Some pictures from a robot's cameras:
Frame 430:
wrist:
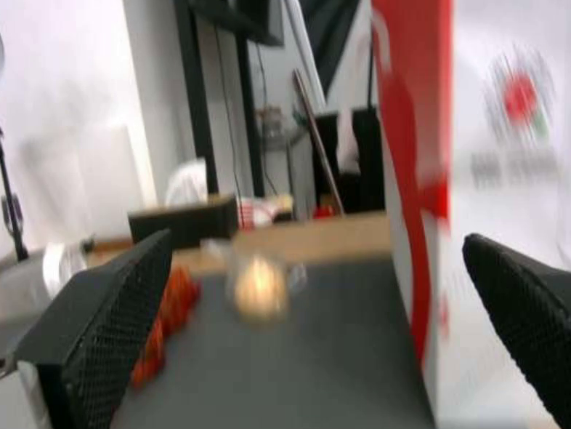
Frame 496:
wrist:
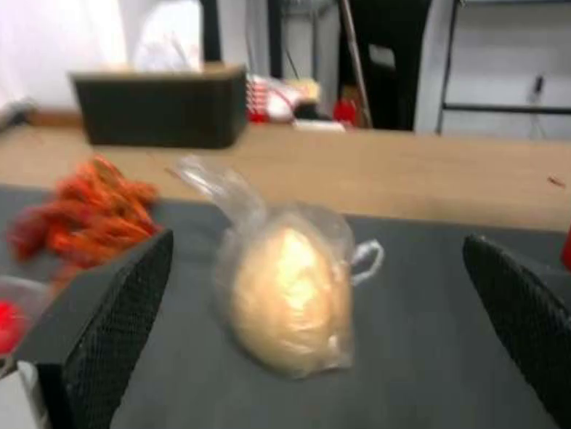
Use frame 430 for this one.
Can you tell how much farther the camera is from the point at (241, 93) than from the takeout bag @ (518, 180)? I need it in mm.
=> That's about 1206mm.
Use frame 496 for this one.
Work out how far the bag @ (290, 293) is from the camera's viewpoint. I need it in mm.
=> Roughly 192mm from the viewpoint.
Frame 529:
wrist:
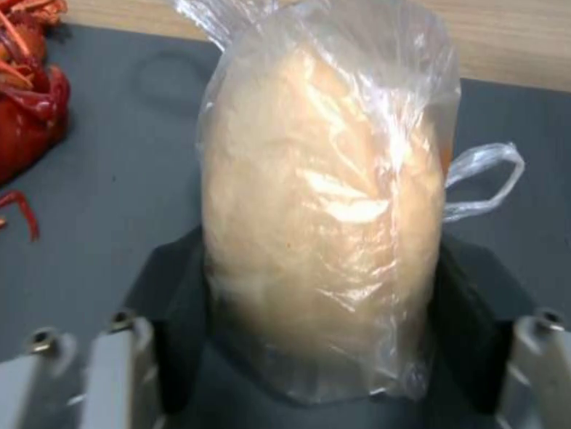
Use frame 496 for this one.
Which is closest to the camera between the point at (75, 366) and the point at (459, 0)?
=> The point at (75, 366), I think.
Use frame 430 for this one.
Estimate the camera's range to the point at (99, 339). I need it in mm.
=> 78mm or so.
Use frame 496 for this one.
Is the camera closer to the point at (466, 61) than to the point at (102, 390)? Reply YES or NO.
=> NO
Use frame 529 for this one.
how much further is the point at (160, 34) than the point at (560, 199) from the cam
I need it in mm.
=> About 81mm further away.
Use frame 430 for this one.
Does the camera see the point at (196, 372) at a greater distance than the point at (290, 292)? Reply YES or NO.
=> NO
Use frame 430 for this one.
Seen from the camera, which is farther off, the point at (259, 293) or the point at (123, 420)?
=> The more distant is the point at (259, 293).
